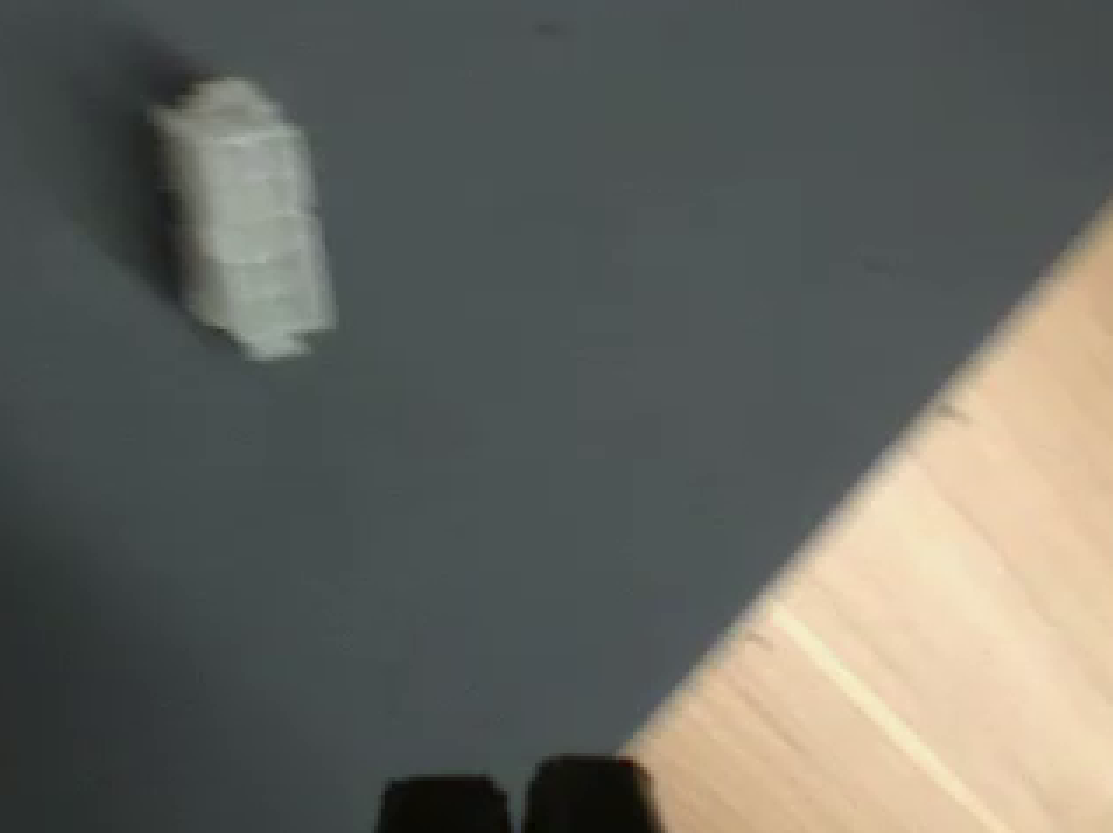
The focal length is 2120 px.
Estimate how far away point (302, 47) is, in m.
0.253
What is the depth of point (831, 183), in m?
0.278
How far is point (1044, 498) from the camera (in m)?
0.298
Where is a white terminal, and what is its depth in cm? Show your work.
Location: (250, 243)
Opposite edges: (222, 78), (269, 358)
Size in pixels = sqrt((269 - 222)^2 + (358 - 78)^2) = 284 px
Physical size: about 3.2 cm
Distance from the camera = focal length * physical size / size in pixels = 2120 * 3.2 / 284 = 23.9 cm
